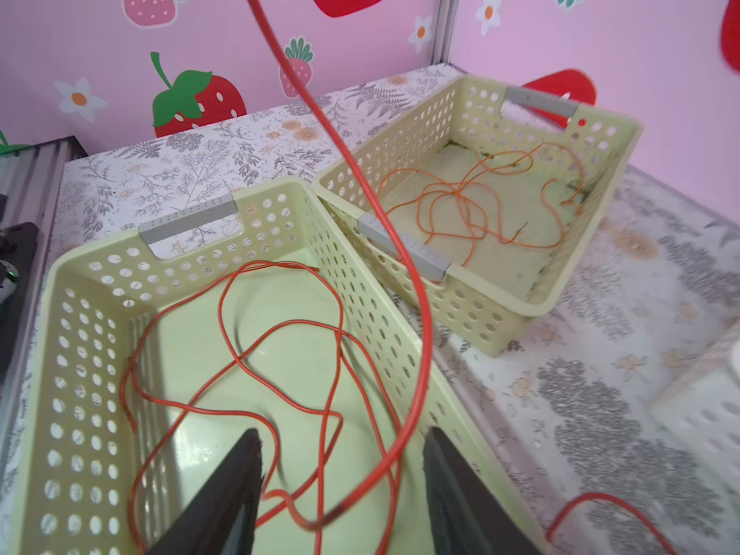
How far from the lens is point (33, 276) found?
1.002 feet

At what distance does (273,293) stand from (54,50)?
48.5cm

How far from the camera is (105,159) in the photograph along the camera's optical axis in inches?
17.25

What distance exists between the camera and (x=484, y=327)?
24.9 cm

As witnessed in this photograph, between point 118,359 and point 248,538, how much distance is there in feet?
0.793

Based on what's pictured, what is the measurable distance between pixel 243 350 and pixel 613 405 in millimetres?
298

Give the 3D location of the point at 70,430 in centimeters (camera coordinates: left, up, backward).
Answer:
(17.9, -8.6, -17.2)

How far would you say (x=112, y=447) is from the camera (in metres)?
0.201

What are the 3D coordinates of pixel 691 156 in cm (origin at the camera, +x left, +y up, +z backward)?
(-39.0, 14.0, -41.4)

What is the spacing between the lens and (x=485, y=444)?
0.522ft

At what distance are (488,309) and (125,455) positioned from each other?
10.85 inches

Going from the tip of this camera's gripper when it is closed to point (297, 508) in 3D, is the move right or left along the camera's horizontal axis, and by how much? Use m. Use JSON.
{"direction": "left", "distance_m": 0.039}

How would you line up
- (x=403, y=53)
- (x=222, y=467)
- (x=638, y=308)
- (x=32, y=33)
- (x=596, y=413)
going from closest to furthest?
(x=222, y=467) → (x=596, y=413) → (x=638, y=308) → (x=32, y=33) → (x=403, y=53)

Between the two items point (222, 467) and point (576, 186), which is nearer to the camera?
point (222, 467)

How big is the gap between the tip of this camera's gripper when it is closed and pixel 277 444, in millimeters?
156

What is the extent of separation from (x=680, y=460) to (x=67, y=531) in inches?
14.78

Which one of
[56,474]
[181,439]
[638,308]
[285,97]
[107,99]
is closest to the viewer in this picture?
[56,474]

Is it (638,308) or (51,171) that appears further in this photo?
(51,171)

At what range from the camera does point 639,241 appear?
0.360m

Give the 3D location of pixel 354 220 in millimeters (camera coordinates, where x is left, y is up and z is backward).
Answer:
(13, 44, -253)

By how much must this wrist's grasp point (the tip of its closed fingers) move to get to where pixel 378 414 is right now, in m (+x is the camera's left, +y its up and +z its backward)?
(-0.015, -0.049, -0.147)

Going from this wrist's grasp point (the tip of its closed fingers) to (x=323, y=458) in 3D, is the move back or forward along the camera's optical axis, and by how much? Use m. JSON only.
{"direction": "forward", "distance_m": 0.123}

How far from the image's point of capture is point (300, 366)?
0.852 ft

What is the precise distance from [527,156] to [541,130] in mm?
33

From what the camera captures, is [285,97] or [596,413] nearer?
[596,413]

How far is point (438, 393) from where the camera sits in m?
0.177

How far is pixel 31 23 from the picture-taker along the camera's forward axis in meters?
0.369
